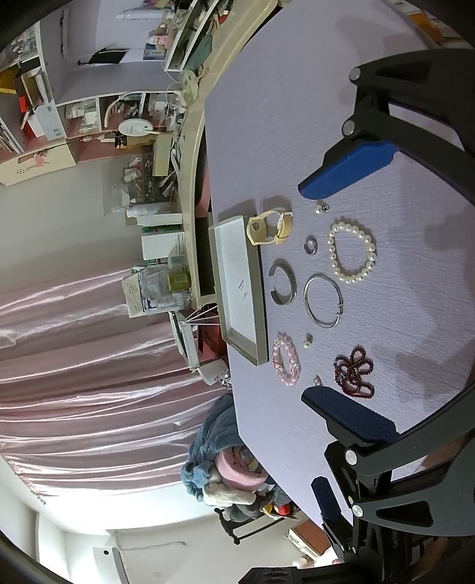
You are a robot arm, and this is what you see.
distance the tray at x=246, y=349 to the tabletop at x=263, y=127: 0.469 m.
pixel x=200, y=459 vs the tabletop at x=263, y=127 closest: The tabletop at x=263, y=127.
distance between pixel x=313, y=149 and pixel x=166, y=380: 1.290 m.
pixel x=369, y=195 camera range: 0.192 m.
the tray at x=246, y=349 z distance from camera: 0.517 m.
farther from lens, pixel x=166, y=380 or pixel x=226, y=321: Pixel x=166, y=380.
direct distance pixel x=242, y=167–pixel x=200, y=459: 1.387 m.
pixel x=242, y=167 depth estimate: 0.402 m.
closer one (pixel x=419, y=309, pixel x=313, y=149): Pixel x=419, y=309.
